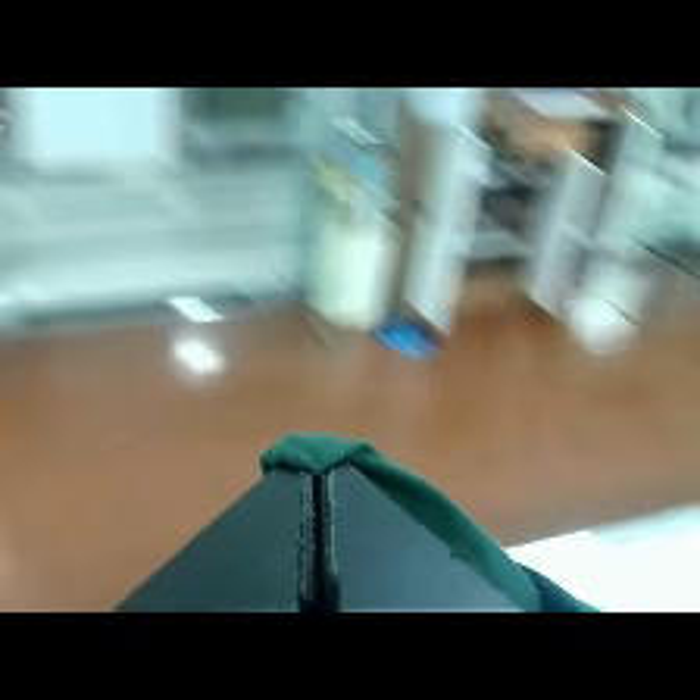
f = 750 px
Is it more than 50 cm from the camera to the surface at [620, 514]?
Yes.
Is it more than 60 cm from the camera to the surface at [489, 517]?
Yes.
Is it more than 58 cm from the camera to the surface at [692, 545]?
Yes.
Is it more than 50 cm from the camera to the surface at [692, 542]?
Yes.
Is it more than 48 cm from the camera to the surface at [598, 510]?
Yes.
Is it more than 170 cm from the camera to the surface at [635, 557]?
No.
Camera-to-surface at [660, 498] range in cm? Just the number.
103.7
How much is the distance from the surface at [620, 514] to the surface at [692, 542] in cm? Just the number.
9.1
